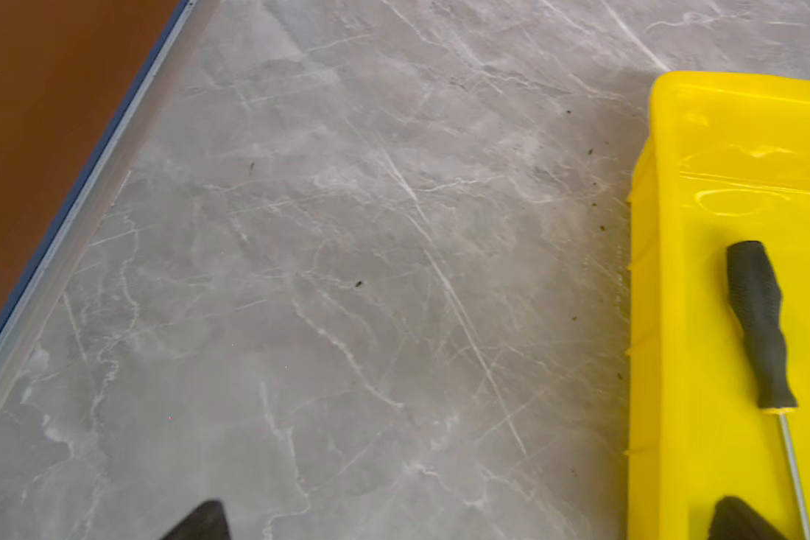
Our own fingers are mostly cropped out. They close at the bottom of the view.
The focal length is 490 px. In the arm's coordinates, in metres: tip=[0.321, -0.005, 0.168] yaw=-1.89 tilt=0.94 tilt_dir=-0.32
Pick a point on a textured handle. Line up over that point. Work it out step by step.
Textured handle: pixel (753, 292)
Going straight down, the gripper lands at: (469, 525)
Offset right in the picture ≈ 0.144 m
Offset up in the picture ≈ 0.096 m
Picture right, in the arm's axes = (cos(yaw), sin(yaw)) = (cos(-1.89), sin(-1.89)) = (-0.314, -0.949)
Picture up, in the arm's axes = (-sin(yaw), cos(yaw)) = (0.949, -0.314)
Move = offset right × picture right + offset up × picture up = 0.144 × (-0.314, -0.949) + 0.096 × (0.949, -0.314) = (0.046, -0.167) m
New position = tip + move = (0.321, -0.005) + (0.046, -0.167) = (0.367, -0.172) m
Length of the move = √(0.046² + (-0.167)²) = 0.173 m
Lined up already (within 0.02 m)? 0.173 ≥ 0.02, so no
